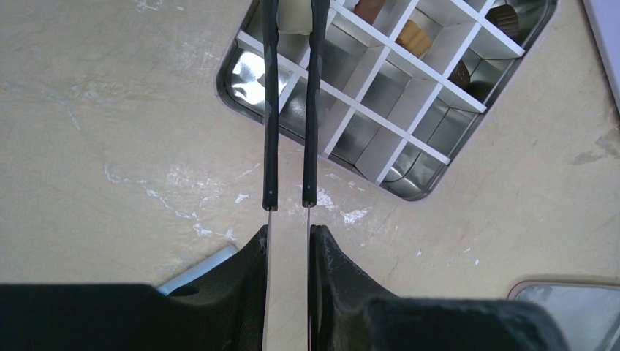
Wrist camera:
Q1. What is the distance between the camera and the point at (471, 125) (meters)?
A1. 0.239 meters

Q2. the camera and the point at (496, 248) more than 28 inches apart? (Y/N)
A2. N

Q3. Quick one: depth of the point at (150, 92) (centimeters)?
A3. 24.6 centimeters

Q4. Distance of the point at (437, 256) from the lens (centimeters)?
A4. 33.5 centimeters

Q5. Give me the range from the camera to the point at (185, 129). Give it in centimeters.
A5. 25.9 centimeters

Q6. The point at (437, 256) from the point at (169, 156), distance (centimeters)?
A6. 28.3 centimeters

